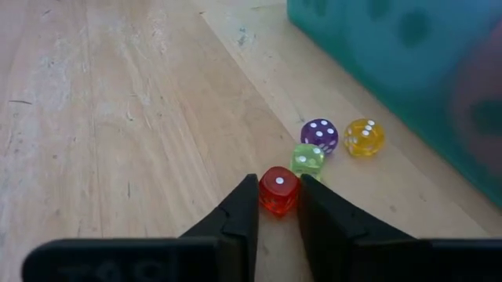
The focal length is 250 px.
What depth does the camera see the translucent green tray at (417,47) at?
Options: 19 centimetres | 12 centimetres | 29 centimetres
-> 12 centimetres
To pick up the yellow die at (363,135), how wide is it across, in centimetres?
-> 2 centimetres
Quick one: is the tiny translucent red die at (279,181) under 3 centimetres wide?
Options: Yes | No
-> Yes
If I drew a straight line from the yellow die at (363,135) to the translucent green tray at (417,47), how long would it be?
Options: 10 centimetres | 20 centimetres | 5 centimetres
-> 5 centimetres
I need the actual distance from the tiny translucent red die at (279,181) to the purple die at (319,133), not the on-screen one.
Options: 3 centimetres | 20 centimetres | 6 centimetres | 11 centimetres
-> 3 centimetres
